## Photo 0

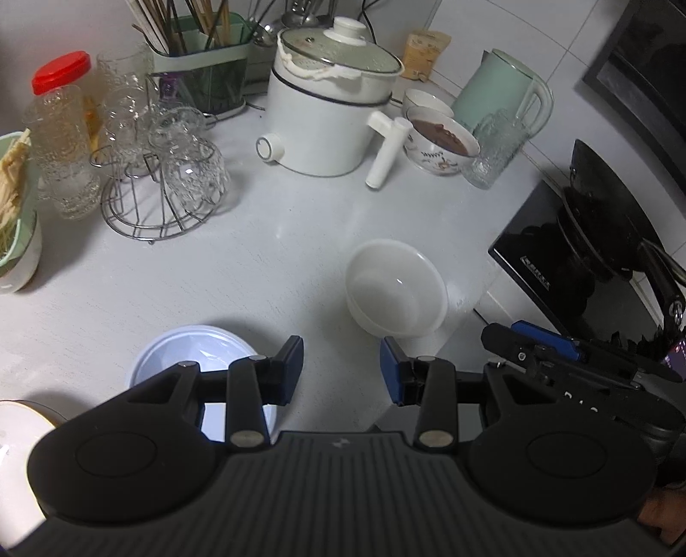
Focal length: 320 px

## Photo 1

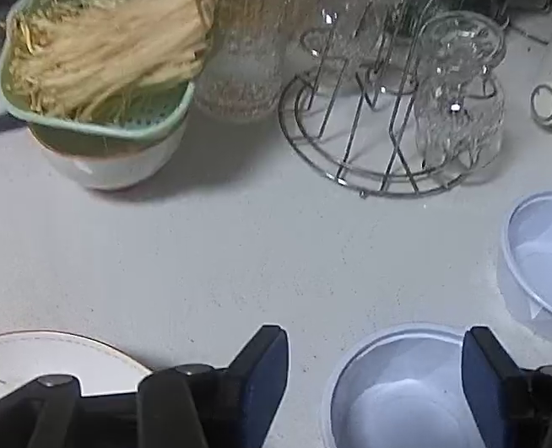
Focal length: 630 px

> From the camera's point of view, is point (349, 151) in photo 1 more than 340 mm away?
Yes
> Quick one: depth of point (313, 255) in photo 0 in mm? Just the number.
376
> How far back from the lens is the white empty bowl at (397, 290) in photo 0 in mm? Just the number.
381
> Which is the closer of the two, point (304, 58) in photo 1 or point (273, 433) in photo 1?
point (273, 433) in photo 1
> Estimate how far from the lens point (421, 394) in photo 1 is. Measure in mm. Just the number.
370
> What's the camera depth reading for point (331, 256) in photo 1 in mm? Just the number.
430
